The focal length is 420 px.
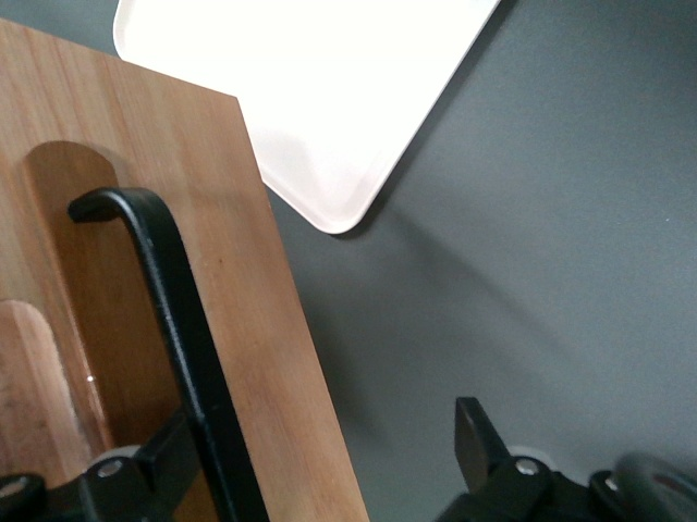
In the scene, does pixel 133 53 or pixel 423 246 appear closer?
pixel 423 246

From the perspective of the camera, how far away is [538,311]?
323 mm

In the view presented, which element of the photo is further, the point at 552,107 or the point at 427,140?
the point at 427,140

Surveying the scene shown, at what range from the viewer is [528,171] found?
0.311 metres

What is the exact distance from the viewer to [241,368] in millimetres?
176

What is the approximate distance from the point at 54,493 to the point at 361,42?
358mm

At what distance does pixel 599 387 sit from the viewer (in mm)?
312

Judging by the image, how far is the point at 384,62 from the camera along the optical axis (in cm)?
34.5

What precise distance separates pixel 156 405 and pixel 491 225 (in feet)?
0.886

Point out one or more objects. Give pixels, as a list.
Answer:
- black wire handle (163, 315)

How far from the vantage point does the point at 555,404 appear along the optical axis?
32.8 cm

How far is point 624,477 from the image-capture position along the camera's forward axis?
90 mm

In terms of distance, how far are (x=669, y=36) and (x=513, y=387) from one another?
0.267 metres

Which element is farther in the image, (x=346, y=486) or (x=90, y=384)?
(x=346, y=486)

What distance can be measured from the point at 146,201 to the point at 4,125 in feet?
0.159

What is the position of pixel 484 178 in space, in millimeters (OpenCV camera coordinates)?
(101, -64, 326)

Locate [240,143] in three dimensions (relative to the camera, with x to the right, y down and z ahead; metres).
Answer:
(-0.059, -0.061, 0.217)

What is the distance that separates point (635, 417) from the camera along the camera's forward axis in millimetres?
304
